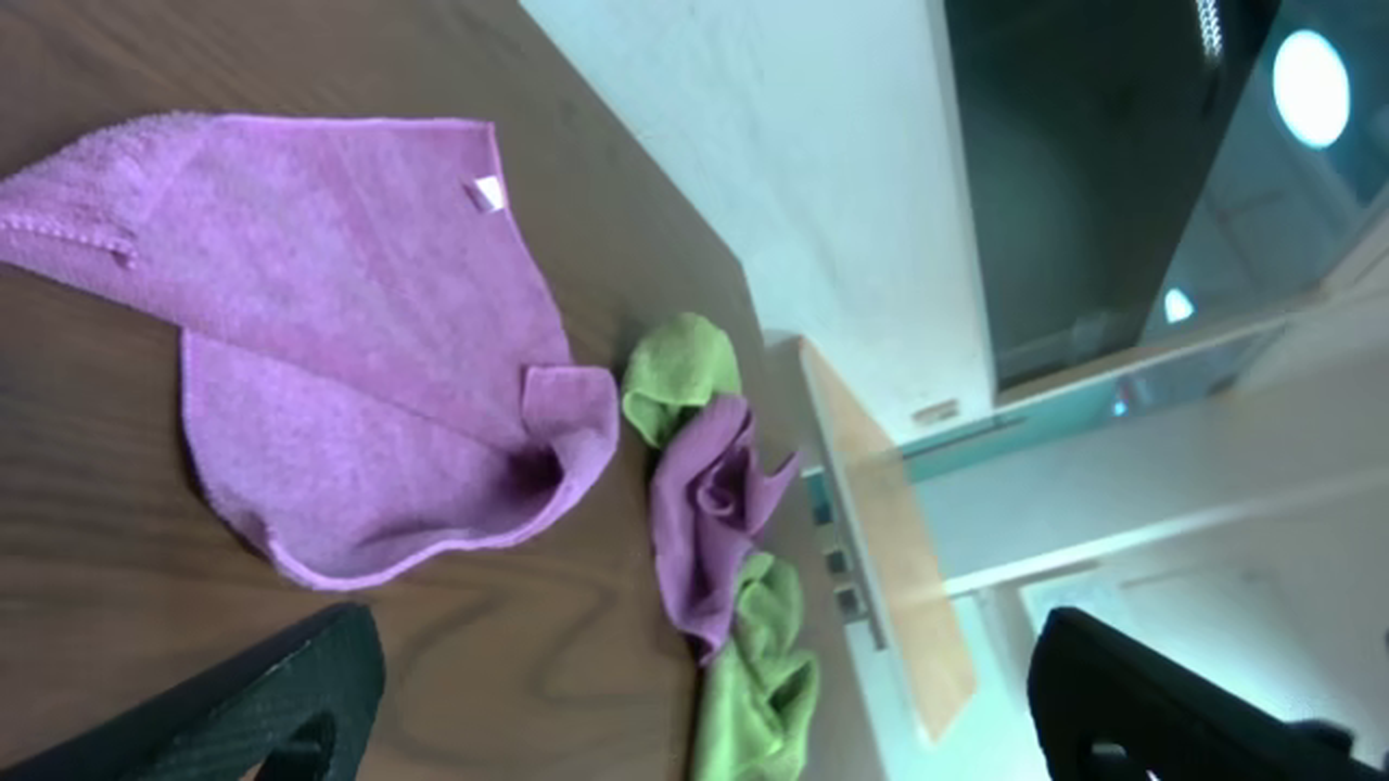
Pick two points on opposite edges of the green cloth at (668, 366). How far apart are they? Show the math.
Physical size: about 6.8 cm
Endpoints: (647, 337), (699, 407)
Apparent size = sqrt((699 - 647)^2 + (407 - 337)^2) = 87 px
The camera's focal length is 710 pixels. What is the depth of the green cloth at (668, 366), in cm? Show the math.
Distance from the camera = focal length * physical size / apparent size = 710 * 6.8 / 87 = 55.5 cm
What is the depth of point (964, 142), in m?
1.034
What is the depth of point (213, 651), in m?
0.212
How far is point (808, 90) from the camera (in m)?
0.868
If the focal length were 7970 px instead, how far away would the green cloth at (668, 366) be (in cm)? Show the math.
Distance from the camera = focal length * physical size / apparent size = 7970 * 6.8 / 87 = 622.9 cm
